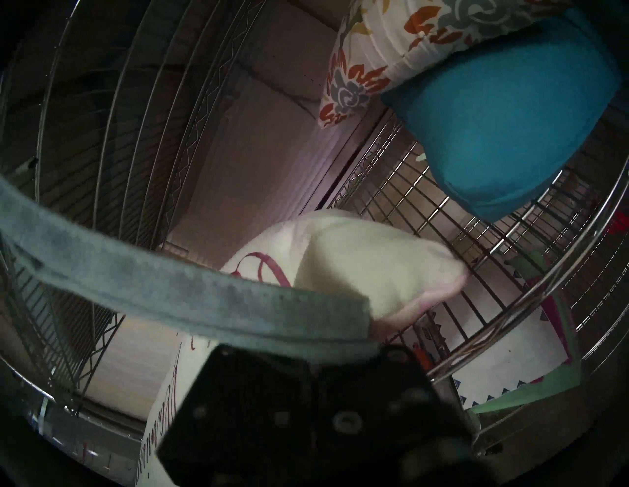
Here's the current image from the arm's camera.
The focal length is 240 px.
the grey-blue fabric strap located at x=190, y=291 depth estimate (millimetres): 74
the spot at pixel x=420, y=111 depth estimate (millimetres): 224
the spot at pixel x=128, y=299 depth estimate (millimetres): 68
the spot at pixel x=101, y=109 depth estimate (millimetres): 183
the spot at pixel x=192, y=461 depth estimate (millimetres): 38
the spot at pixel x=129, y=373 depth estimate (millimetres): 1194
